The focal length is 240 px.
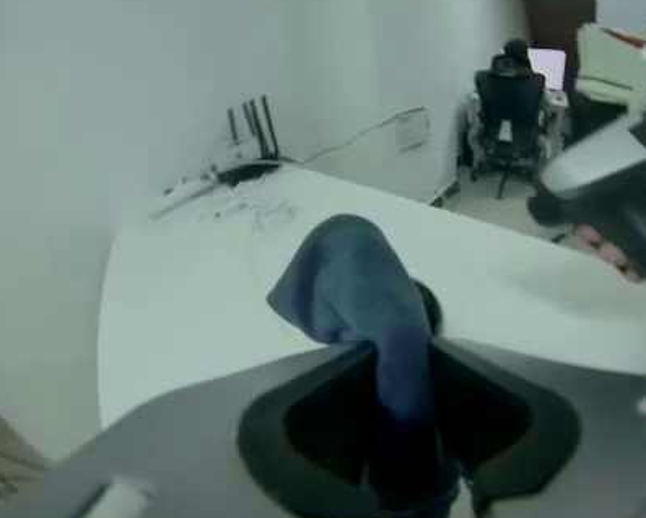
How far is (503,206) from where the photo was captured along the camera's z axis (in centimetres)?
143.3

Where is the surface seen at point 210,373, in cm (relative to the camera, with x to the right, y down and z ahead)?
(-13.4, 13.4, 28.2)

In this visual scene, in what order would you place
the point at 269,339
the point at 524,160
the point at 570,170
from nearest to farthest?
1. the point at 570,170
2. the point at 269,339
3. the point at 524,160

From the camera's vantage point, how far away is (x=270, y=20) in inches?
28.17

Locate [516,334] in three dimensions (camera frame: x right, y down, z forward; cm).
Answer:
(19.2, 8.7, 20.0)

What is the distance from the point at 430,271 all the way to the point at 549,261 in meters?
0.167

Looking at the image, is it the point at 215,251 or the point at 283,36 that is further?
the point at 283,36

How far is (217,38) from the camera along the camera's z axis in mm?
672

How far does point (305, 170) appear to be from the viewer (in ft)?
2.333

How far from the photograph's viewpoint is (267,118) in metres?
0.715

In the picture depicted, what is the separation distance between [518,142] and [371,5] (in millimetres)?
1364

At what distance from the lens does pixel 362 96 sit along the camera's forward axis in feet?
3.193

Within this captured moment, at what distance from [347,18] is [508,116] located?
1.246 meters

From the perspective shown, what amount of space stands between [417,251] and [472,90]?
2.020 m

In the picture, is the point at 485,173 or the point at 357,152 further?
the point at 485,173

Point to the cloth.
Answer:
[352,279]

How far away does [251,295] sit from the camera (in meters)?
0.363

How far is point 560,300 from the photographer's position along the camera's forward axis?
0.647ft
